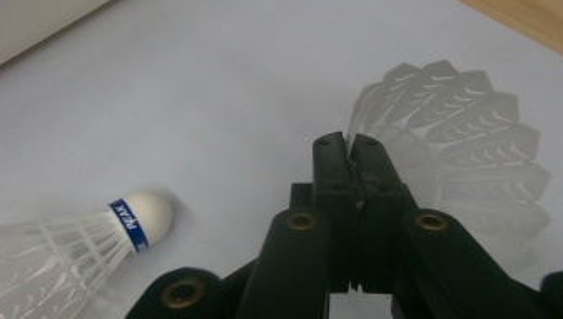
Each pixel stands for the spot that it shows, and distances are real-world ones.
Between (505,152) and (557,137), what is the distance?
9.1cm

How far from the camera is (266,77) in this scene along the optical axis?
0.745 ft

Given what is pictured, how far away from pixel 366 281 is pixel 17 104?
23.3cm

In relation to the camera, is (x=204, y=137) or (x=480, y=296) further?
(x=204, y=137)

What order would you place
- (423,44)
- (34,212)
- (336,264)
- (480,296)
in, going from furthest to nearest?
(423,44)
(34,212)
(336,264)
(480,296)

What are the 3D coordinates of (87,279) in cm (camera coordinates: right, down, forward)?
(-7.7, 4.8, 15.2)

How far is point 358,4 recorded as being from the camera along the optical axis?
25.3 cm

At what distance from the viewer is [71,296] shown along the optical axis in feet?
0.48

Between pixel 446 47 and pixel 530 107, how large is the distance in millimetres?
65

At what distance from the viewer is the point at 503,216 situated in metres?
0.15

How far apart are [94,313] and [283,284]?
15.1 cm

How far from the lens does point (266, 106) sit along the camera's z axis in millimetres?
218

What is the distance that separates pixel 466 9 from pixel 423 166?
160 millimetres

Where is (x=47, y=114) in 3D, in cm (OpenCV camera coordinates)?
(-13.5, -2.6, 21.9)

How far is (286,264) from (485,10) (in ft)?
0.99

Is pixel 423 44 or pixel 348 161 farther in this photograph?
pixel 423 44

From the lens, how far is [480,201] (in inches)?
5.90

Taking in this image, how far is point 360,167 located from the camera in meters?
0.09

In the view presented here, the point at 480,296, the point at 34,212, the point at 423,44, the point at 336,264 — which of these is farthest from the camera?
the point at 423,44

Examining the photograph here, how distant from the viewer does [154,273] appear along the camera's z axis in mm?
179

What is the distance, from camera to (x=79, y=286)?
149mm

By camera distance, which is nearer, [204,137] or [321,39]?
[204,137]

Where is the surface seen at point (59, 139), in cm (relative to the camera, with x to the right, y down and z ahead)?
(-12.4, -1.2, 21.2)
